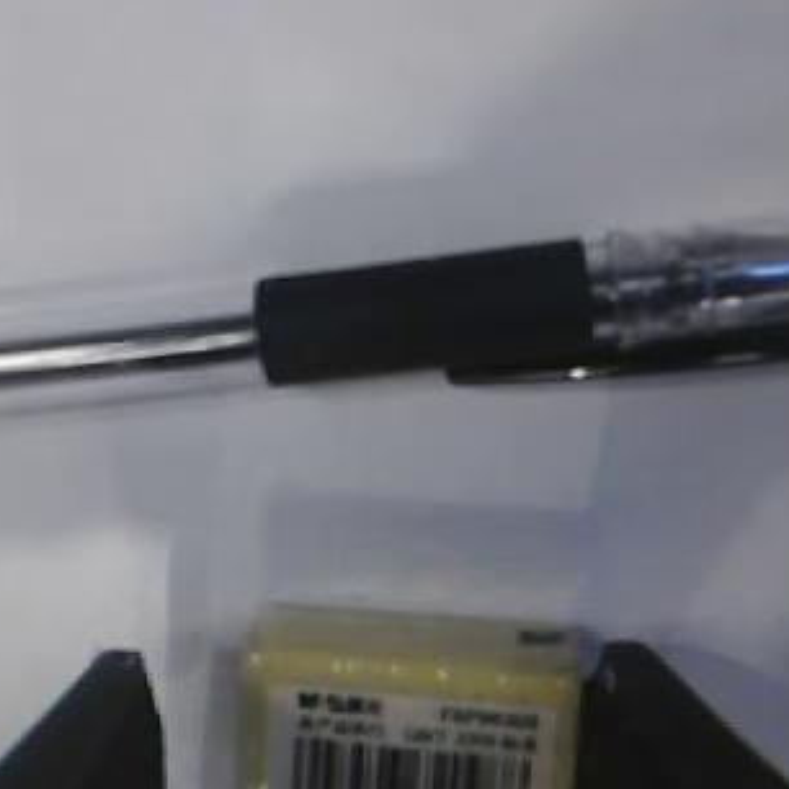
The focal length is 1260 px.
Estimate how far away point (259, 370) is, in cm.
12.0
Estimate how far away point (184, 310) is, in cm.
12.1
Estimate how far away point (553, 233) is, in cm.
11.8
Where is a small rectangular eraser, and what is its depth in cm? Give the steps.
Location: (408, 738)
Endpoints: (237, 719), (573, 752)
Span in pixels = sqrt((573 - 237)^2 + (752 - 719)^2) = 338 px
Real span: about 3.1 cm
Distance from the camera = focal length * real span / span in pixels = 1260 * 3.1 / 338 = 11.6 cm
